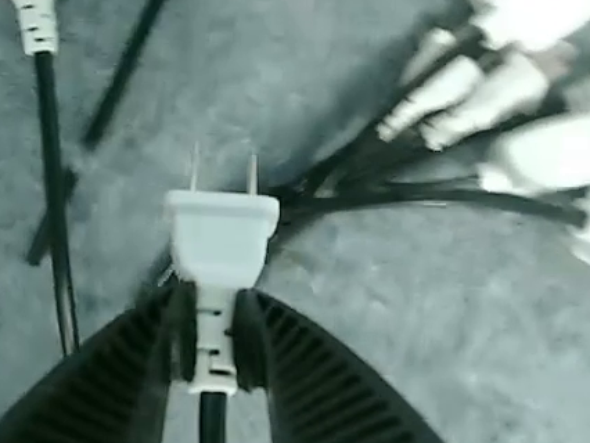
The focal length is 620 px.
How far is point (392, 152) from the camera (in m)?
0.20
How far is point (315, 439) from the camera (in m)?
0.09
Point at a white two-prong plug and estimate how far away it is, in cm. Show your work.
Location: (223, 230)
Edges: (222, 193), (222, 392)
Size in pixels = 392 − 193 = 199 px
Actual size ≈ 4.0 cm
Distance from the camera = focal length × actual size ÷ size in pixels = 620 × 4.0 ÷ 199 = 12.5 cm
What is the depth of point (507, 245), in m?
0.22
